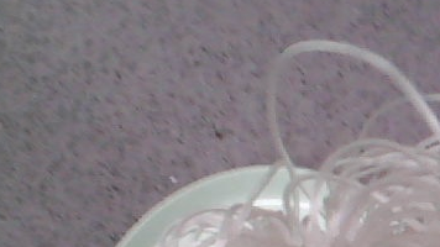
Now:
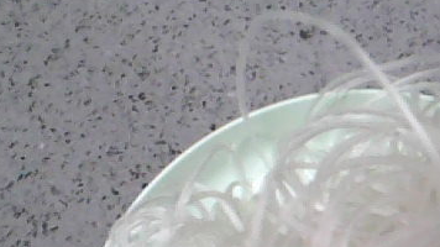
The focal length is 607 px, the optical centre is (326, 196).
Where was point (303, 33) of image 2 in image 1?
[219, 137]
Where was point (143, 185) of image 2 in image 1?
[119, 245]
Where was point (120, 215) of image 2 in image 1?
out of view
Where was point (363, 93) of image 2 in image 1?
[252, 171]
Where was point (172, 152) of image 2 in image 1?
[136, 222]
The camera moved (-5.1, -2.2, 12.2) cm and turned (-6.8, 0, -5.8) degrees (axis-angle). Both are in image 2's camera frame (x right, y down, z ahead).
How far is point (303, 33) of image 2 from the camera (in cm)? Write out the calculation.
Match in image 1: (219, 137)
Lens distortion: small
Without the rotation = (219, 137) rotated by (6.8, 0, 5.8) degrees = (227, 52)
Disparity in x = 227 - 303 = -76 px
Pixels from centre = 227 - 326 = -99 px
Depth = (focal length × move right - pixels from centre × move ahead) / disparity = (607 × (-5.1) - (-99) × 12.2) / (-76) = (-3095.7 - (-1207.8)) / (-76) = -1887.9 / (-76) = 24.8 cm
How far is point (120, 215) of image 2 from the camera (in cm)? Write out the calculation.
Match in image 1: out of view, so can't triangulate
Depth ≈ 22.2 cm
